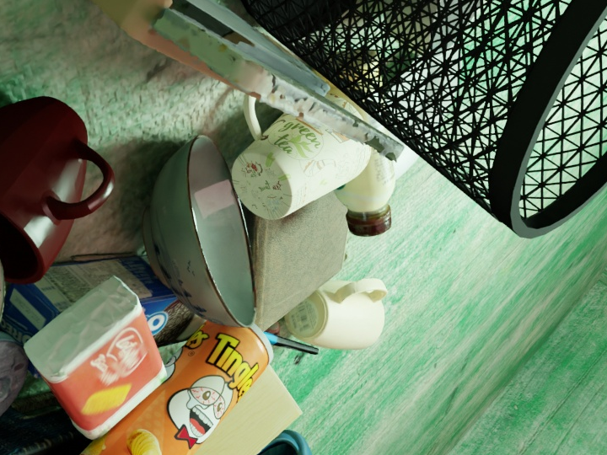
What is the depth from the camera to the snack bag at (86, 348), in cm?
52.5
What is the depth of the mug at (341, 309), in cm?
89.7
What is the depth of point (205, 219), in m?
0.550
